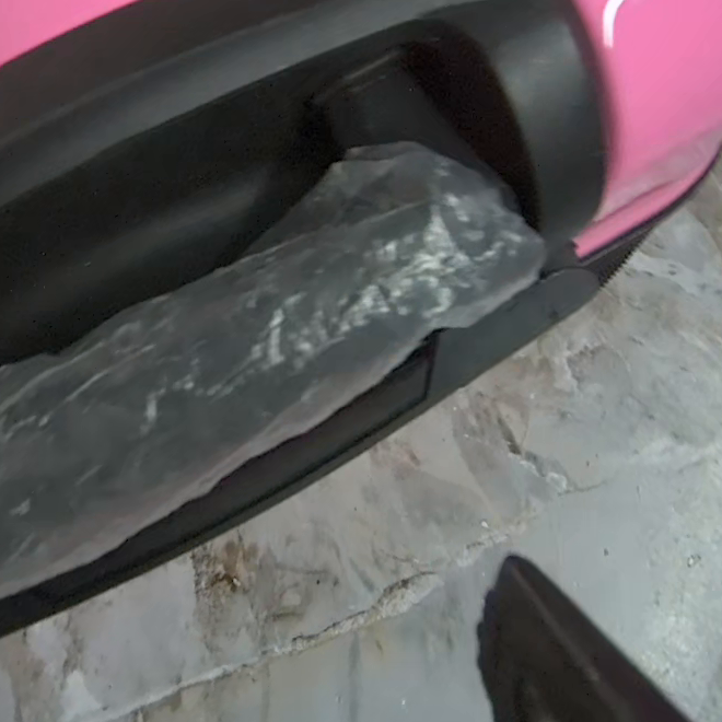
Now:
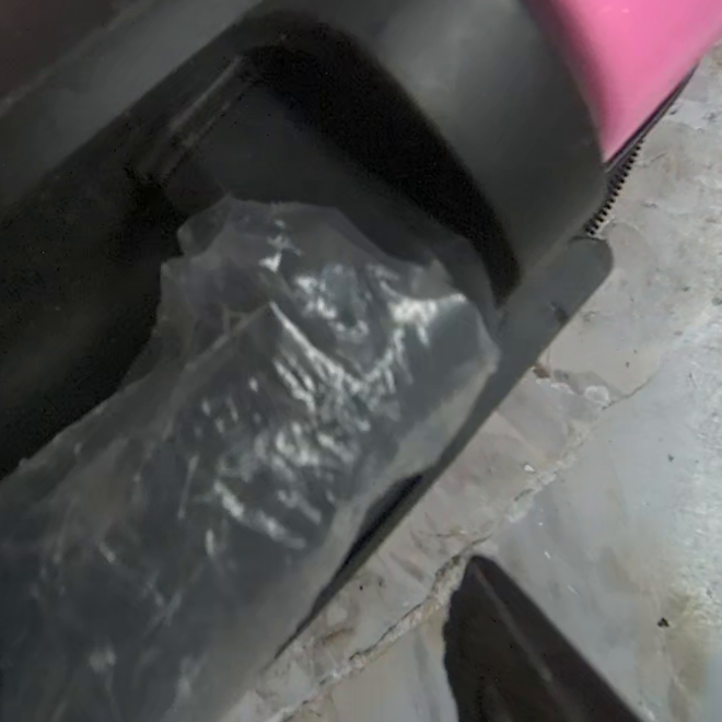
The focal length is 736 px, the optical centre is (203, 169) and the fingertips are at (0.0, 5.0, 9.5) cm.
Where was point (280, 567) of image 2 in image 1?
[387, 347]
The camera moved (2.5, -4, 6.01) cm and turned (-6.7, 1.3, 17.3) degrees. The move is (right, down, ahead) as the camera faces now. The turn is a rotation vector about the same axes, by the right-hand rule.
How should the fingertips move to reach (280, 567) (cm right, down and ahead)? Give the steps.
Same point in image 1: (387, 347)
Lens distortion: small
With the camera's turn undone = (387, 347) rotated by (6.7, -1.3, -17.3) degrees = (397, 200)
Parallax in y = 200 − 567 = -367 px
Pixels from centre = 200 − 169 = 31 px
Depth = (focal length × move down − pixels from centre × move ahead) / parallax = (736 × (-4) − 31 × 6.01) / (-367) = (-2944 − 186.31) / (-367) = -3130.31 / (-367) = 8.5 cm
Right of the camera ≈ 0.9 cm
Down from the camera ≈ 4.3 cm
Offset = (right, down, depth) − fingertips = (0.9, 4.3, 8.5) − (0.0, 5.0, 9.5) = (0.9, -0.7, -1.0) cm
Would the fingertips close on that exact spot? maybe
